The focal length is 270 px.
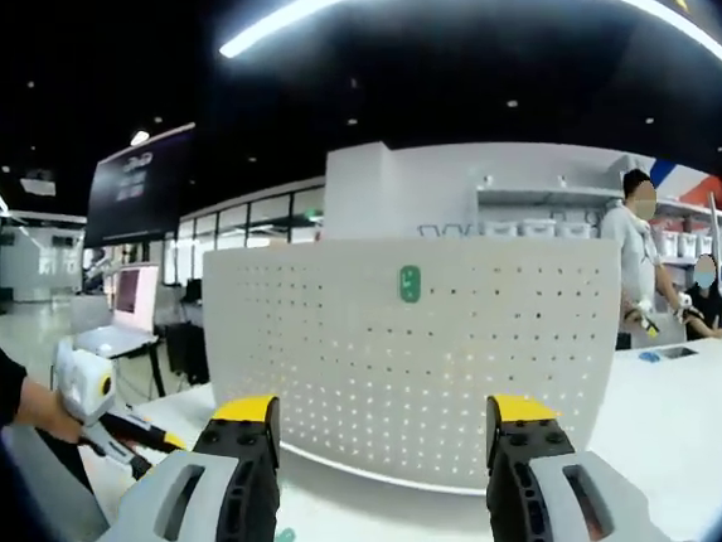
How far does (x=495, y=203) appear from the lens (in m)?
2.207

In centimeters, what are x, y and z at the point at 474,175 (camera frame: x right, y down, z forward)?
(118.6, -102.0, 252.5)

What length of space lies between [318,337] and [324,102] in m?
2.714

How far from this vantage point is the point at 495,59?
4.823 ft

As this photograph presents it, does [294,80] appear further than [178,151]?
Yes

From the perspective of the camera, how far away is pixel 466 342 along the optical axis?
0.287m

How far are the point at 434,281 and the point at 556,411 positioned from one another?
0.777ft

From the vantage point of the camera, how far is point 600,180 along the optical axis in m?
1.874

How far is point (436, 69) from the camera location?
1.772m

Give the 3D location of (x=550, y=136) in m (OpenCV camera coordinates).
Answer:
(2.047, -1.511, 2.124)

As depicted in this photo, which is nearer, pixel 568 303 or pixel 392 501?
pixel 568 303

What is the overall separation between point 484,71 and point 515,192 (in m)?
1.133

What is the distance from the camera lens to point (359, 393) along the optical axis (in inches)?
13.56

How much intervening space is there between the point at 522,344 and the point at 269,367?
0.386m

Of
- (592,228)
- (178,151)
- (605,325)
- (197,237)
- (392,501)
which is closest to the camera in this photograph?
(605,325)

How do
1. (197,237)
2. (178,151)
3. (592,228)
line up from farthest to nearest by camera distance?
(197,237) > (592,228) > (178,151)

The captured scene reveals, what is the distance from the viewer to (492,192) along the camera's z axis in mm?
1966

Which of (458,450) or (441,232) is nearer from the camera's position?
(458,450)

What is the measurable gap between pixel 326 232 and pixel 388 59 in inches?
76.95

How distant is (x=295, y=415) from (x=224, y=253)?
32.1cm

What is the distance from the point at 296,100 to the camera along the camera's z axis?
2288 mm

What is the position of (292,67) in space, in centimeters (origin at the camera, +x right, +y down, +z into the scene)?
(-65.0, -181.0, 182.0)

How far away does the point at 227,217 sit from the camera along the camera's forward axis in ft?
15.263
